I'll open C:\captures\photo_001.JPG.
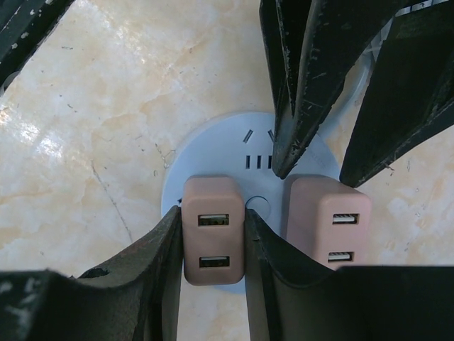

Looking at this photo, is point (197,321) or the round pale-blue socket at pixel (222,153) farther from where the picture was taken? point (197,321)
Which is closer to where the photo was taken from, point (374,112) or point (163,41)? point (374,112)
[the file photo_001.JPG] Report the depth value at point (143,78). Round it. 18cm
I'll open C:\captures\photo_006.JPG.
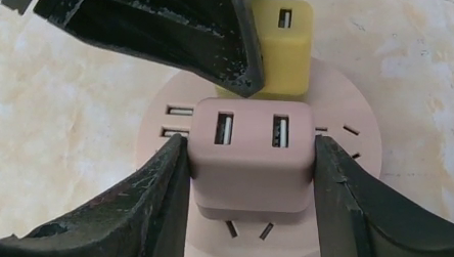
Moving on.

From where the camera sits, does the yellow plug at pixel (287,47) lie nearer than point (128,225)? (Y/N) N
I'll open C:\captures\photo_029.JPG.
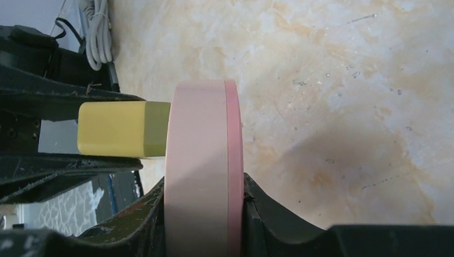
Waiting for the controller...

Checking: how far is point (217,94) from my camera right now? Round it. 11cm
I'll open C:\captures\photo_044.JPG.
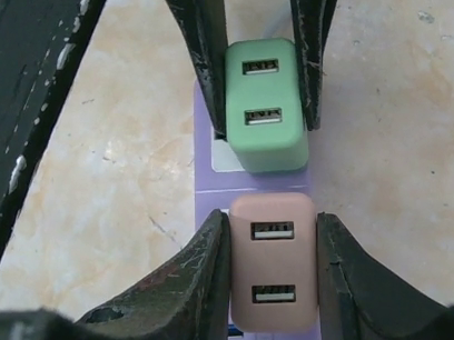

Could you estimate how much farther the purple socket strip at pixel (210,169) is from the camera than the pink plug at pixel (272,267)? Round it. 7cm
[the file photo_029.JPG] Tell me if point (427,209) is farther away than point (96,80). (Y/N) N
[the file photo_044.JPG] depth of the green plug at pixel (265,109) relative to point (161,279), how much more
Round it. 6cm
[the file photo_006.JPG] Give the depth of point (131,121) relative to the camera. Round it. 25cm
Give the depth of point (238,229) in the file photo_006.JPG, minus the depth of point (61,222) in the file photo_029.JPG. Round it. -32cm
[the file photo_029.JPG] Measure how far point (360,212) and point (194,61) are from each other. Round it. 21cm
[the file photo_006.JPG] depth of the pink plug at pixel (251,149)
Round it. 14cm
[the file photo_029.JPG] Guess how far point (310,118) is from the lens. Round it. 20cm
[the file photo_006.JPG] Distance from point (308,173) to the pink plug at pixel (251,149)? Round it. 2cm
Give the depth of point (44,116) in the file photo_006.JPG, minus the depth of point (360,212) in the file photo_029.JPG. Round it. 9cm
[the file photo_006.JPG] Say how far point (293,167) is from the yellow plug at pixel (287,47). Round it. 5cm
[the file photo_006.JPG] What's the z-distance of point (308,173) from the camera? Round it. 14cm
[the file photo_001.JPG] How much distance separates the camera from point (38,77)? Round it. 17cm
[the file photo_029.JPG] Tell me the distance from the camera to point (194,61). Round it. 30cm
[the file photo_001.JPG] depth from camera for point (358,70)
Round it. 20cm
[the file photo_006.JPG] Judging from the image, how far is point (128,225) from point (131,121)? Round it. 18cm
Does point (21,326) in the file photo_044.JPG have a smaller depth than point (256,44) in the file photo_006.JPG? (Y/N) Y
